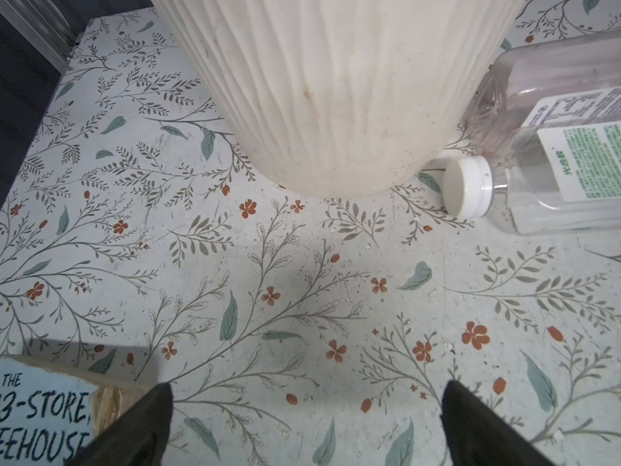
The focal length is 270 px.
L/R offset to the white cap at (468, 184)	right: 10.6cm
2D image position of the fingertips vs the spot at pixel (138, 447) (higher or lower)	higher
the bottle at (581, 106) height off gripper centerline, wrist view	up: 8.1cm
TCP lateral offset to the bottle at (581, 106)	right: 17.8cm
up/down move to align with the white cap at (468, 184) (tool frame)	up: 3.9cm
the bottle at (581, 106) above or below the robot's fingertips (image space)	above
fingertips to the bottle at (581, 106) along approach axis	13.0cm
